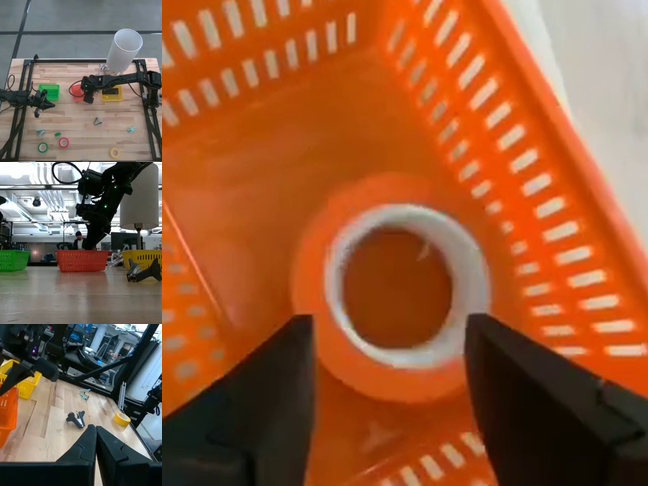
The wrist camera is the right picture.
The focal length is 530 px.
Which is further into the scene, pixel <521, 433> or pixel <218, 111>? Pixel <218, 111>
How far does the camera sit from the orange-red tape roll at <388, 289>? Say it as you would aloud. Seventeen centimetres
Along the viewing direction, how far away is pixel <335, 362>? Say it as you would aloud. Fourteen centimetres
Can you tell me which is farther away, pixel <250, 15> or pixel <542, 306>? Pixel <542, 306>
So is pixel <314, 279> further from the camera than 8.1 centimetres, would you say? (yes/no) Yes
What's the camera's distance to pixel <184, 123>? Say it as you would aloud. Sixteen centimetres
